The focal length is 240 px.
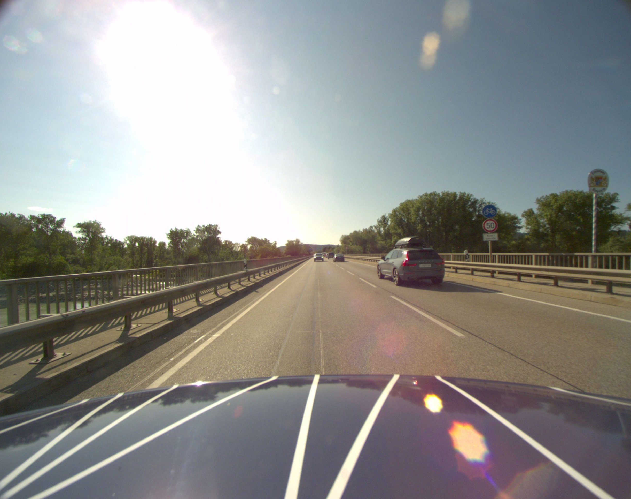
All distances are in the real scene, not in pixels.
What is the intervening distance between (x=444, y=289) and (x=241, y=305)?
302 inches

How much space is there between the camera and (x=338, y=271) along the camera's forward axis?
65.6 feet

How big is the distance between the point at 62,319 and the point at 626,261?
44.8ft

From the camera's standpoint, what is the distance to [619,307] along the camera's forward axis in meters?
5.29

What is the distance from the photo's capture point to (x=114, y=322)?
3.93 metres

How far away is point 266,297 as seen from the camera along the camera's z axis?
916 cm

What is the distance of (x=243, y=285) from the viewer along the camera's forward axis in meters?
11.6

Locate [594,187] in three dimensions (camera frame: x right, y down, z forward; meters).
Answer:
(8.63, -1.89, 7.26)

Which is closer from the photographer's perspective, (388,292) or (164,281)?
(164,281)

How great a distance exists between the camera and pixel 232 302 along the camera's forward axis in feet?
27.5

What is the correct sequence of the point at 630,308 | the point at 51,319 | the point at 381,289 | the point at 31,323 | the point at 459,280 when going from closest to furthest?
the point at 31,323
the point at 51,319
the point at 630,308
the point at 381,289
the point at 459,280

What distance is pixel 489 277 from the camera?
1052cm

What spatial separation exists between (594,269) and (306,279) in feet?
40.3

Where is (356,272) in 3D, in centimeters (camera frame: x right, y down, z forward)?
(312, 178, 1791)

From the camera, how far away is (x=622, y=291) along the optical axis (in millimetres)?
6497

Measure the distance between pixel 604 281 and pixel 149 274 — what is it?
12003mm

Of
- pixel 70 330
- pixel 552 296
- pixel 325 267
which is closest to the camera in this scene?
pixel 70 330

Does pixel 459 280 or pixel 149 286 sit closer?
pixel 149 286

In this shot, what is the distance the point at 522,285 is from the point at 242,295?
34.8 ft

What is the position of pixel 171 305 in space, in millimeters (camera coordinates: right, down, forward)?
(-3319, 1297, 5412)

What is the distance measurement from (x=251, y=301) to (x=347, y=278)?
7.13 meters

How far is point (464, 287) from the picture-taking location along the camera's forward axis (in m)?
9.27

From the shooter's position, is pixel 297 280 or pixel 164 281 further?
pixel 297 280
